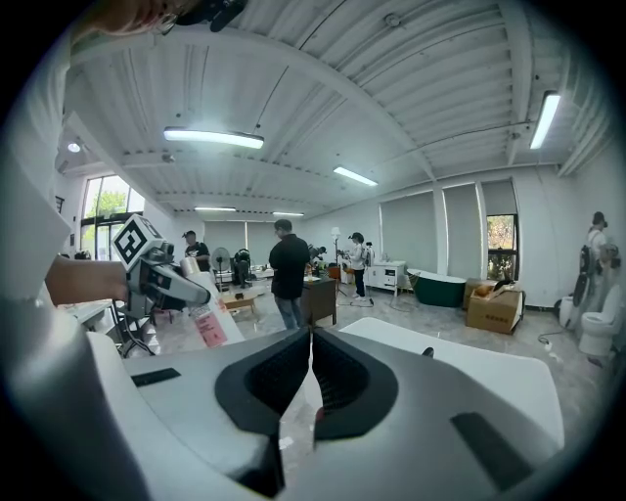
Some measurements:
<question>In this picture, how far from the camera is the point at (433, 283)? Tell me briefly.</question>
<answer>That's 2.5 meters.</answer>
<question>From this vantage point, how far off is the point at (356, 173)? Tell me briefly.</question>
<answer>The camera is 2.5 meters from the point at (356, 173).</answer>
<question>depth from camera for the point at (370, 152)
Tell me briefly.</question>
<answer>I'd say 2.3 meters.</answer>
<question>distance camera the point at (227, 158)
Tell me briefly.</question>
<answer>Depth: 2.1 meters.</answer>
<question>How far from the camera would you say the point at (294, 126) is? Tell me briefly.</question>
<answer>Close to 1.7 meters.</answer>
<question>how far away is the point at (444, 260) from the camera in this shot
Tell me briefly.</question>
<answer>2.8 meters.</answer>
